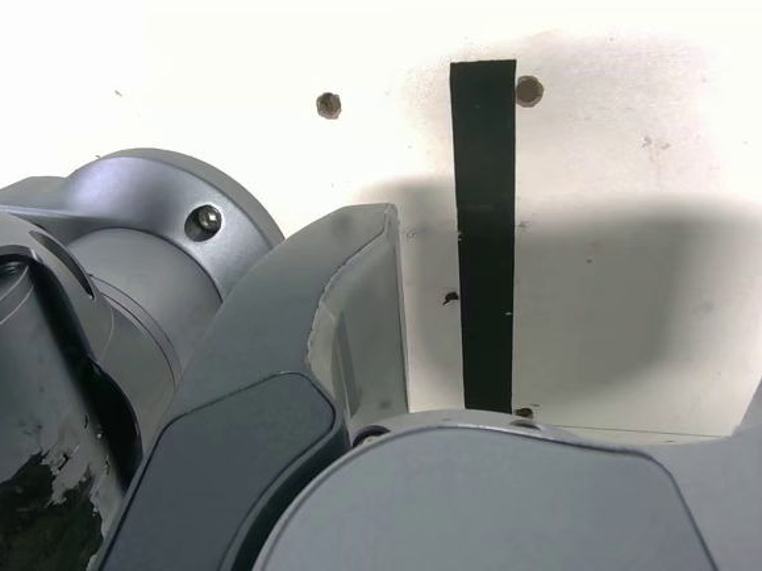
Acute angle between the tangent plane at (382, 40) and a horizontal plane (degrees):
0°
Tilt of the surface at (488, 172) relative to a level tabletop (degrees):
0°
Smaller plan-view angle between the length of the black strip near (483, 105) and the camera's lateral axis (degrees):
84°
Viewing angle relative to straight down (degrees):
34°
